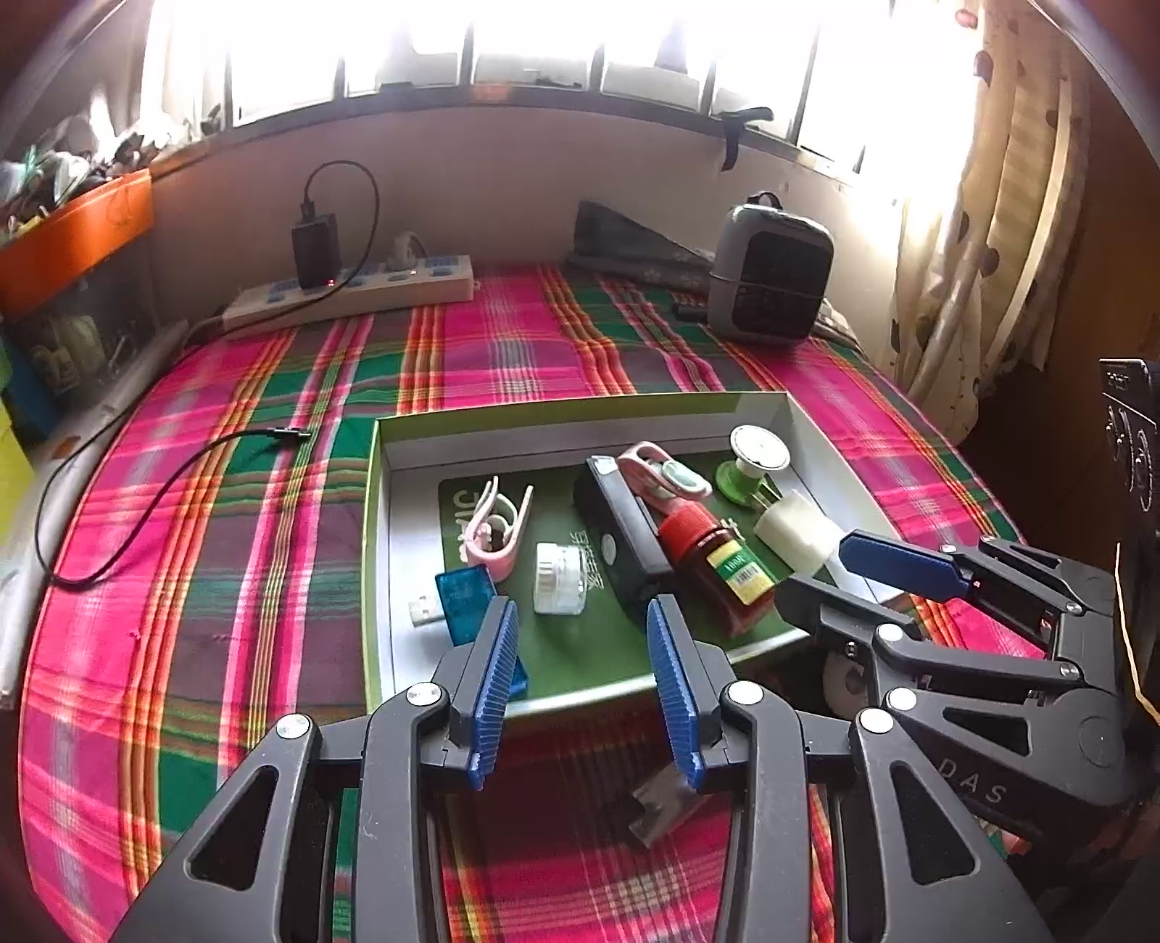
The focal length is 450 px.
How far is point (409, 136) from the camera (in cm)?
33.2
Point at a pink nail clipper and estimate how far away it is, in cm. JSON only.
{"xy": [493, 535], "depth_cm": 19.2}
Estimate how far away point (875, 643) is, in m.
0.099
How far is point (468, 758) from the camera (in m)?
0.068
